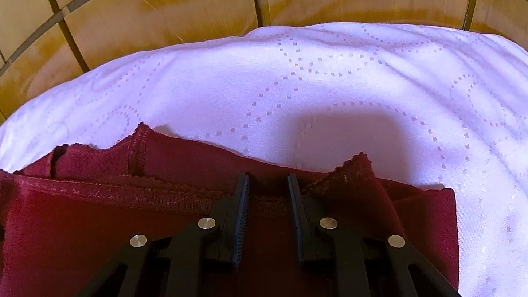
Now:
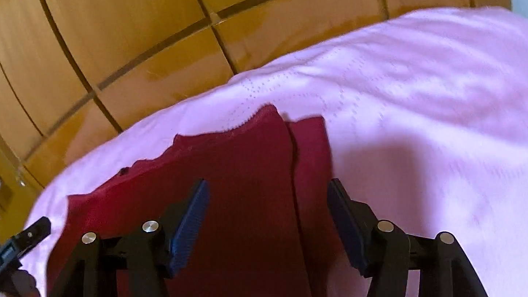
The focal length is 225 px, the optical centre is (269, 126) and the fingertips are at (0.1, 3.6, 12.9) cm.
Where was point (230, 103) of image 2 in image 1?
[253, 76]
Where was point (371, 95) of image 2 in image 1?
[493, 152]
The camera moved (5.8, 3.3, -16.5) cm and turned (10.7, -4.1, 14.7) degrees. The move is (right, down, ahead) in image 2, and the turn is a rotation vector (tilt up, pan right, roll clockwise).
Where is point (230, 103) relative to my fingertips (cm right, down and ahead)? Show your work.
In image 1: (253, 76)
Lens distortion: small
With the camera's turn undone = (253, 76) rotated by (-10.7, 4.1, -14.7) degrees = (263, 122)
Disparity in x = 263 − 230 = 33 px
Pixels from centre = 263 − 269 = -6 px
Depth = (focal length × move right − pixels from centre × move ahead) ÷ disparity = (225 × 5.8 − (-6) × (-16.5)) ÷ 33 = (1305 − 99) ÷ 33 = 1206 ÷ 33 = 36.5 cm
Right of the camera ≈ -6.5 cm
Down from the camera ≈ -3.7 cm
Offset = (right, down, depth) − fingertips = (-6.5, -3.7, 36.5) − (0.1, 3.6, 12.9) = (-6.6, -7.3, 23.6) cm
Between the fingers? no
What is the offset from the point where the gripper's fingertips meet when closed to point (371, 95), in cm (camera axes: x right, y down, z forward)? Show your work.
In image 1: (493, 152)
Lens distortion: too large to triangulate
Depth ≈ 24.8 cm
Right of the camera ≈ 12.1 cm
Down from the camera ≈ -3.7 cm
Offset = (right, down, depth) − fingertips = (12.1, -3.7, 24.8) − (0.1, 3.6, 12.9) = (12.0, -7.3, 11.9) cm
Between the fingers? no
